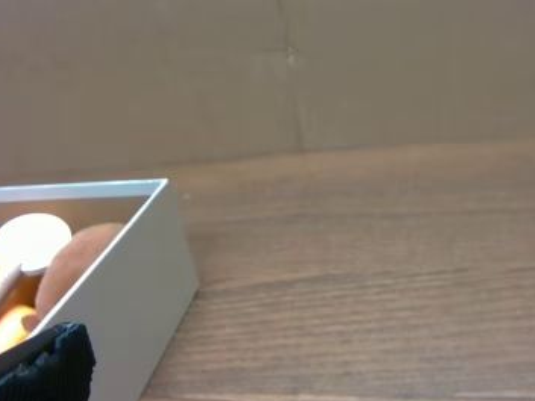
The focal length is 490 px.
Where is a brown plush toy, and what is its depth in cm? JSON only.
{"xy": [78, 254], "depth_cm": 31.7}
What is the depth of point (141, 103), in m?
0.633
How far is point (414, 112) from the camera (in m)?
0.602
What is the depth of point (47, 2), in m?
0.584
